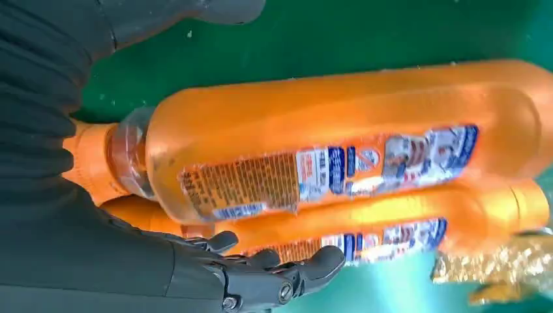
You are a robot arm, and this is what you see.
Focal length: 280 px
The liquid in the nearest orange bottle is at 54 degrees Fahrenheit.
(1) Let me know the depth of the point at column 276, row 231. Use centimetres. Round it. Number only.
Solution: 21
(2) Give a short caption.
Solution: A black robotic hand reaches around orange bottles on a green surface.
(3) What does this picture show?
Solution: It shows a black mechanical hand beside two orange bottles with printed labels, lying on a green surface.
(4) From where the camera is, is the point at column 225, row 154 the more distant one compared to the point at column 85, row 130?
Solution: No.
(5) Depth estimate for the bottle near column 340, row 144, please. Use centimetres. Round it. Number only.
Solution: 15
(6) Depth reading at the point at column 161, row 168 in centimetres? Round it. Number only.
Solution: 16
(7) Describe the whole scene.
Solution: Two orange bottles with printed labels lie side by side on a green surface. A black robotic hand comes in from the left with its fingers around them. A shiny, gold-coloured crinkled item sits at the lower right.
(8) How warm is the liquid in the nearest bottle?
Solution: The liquid is at 54 degrees Fahrenheit.
